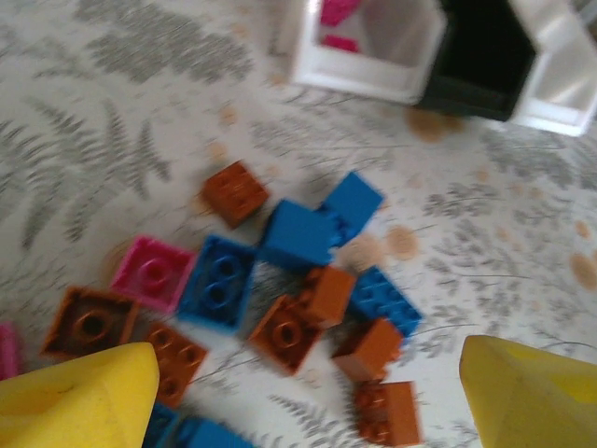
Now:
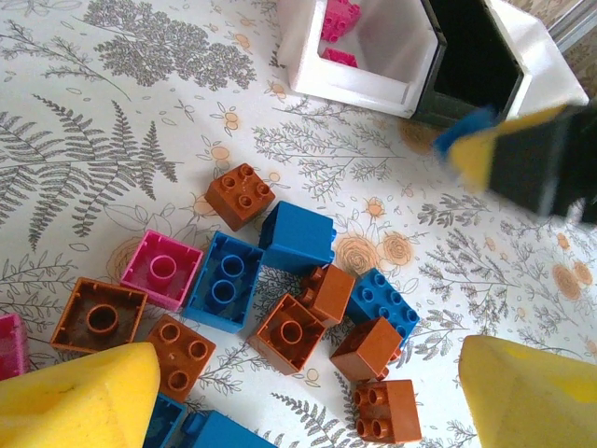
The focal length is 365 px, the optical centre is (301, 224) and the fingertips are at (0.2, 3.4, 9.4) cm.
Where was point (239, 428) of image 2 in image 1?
[230, 437]
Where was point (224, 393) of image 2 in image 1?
[219, 397]
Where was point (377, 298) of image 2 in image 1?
[377, 296]
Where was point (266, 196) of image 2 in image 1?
[260, 194]
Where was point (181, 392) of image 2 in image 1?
[173, 398]
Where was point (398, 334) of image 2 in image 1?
[399, 334]
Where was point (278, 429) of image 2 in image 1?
[276, 432]
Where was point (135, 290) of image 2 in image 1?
[127, 295]
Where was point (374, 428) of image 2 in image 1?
[374, 430]
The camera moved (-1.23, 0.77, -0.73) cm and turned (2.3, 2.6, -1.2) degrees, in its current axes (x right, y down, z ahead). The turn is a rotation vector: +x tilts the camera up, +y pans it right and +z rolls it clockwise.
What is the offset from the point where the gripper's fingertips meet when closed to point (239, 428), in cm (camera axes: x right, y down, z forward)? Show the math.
In image 1: (230, 437)
Lens distortion: small
Without the rotation = (230, 437) rotated by (-2.3, -2.6, 1.2) degrees = (206, 458)
Disparity in x = 206 - 239 = -33 px
Pixels from centre = 206 - 301 = -95 px
Depth = (focal length * move right - pixels from centre * move ahead) / disparity = (365 * (-1.23) - (-95) * (-0.73)) / (-33) = (-448.95 - 69.35) / (-33) = -518.3 / (-33) = 15.7 cm
Right of the camera = (x - centre x) * depth / focal length = (239 - 301) * 15.7 / 365 = -2.7 cm
Down from the camera = (y - centre y) * depth / focal length = (428 - 224) * 15.7 / 365 = 8.8 cm
Offset = (right, down, depth) - fingertips = (-2.7, 8.8, 15.7) - (0.2, 3.4, 9.4) = (-2.9, 5.4, 6.3) cm
Is that point where the fingertips would close? no
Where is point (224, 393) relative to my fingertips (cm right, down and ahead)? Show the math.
In image 1: (219, 397)
Lens distortion: small
Without the rotation = (219, 397) rotated by (-2.3, -2.6, 1.2) degrees = (196, 415)
Disparity in x = 196 - 224 = -28 px
Pixels from centre = 196 - 301 = -105 px
Depth = (focal length * move right - pixels from centre * move ahead) / disparity = (365 * (-1.23) - (-105) * (-0.73)) / (-28) = (-448.95 - 76.65) / (-28) = -525.6 / (-28) = 18.8 cm
Right of the camera = (x - centre x) * depth / focal length = (224 - 301) * 18.8 / 365 = -4.0 cm
Down from the camera = (y - centre y) * depth / focal length = (393 - 224) * 18.8 / 365 = 8.7 cm
Offset = (right, down, depth) - fingertips = (-4.0, 8.7, 18.8) - (0.2, 3.4, 9.4) = (-4.2, 5.3, 9.4) cm
Is that point where the fingertips would close? no
